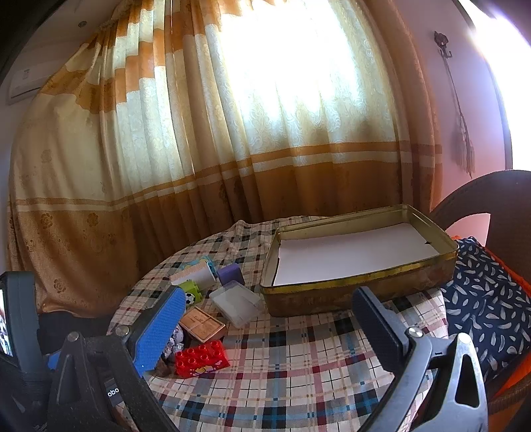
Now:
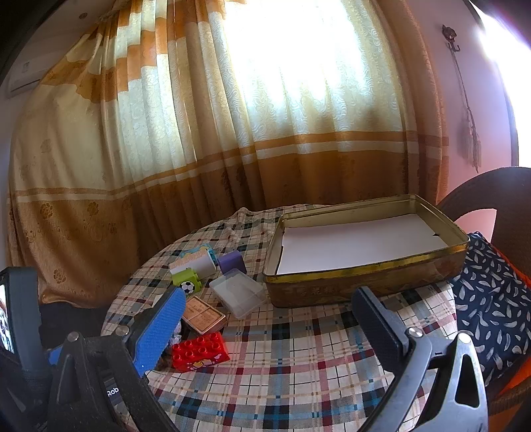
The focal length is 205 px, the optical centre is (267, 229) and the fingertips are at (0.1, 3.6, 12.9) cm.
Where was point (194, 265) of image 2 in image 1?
[195, 276]
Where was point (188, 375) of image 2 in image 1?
[191, 381]
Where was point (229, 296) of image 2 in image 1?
[228, 307]
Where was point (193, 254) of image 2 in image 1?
[193, 266]
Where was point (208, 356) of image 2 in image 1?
[210, 363]
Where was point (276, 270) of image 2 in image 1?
[272, 281]
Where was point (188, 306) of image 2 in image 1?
[189, 316]
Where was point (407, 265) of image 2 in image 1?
[397, 274]
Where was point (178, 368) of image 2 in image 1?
[181, 374]
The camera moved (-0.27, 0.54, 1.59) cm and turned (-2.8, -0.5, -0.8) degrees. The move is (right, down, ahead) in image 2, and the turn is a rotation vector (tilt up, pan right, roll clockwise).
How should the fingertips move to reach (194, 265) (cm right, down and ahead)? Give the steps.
Match in image 1: (195, 276)
Lens distortion: small
Corrected for the turn = (195, 276) rotated by (2.8, 0.5, 0.8) degrees = (197, 264)
Parallax in x = 197 − 194 = 3 px, too small to triangulate
Depth by eye ≈ 33.3 cm
Right of the camera ≈ -12.6 cm
Down from the camera ≈ 6.1 cm
From the fingertips = (right, down, depth) − fingertips = (-12.6, 6.1, 33.3) − (0.1, 3.6, 12.9) = (-12.7, 2.5, 20.4) cm
Between the fingers? no
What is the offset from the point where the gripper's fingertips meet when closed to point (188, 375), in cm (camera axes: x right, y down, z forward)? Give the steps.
Match in image 1: (191, 381)
Lens distortion: too large to triangulate
Depth by eye ≈ 16.9 cm
Right of the camera ≈ -8.7 cm
Down from the camera ≈ 15.9 cm
From the fingertips = (right, down, depth) − fingertips = (-8.7, 15.9, 16.9) − (0.1, 3.6, 12.9) = (-8.8, 12.3, 4.0) cm
Between the fingers? no
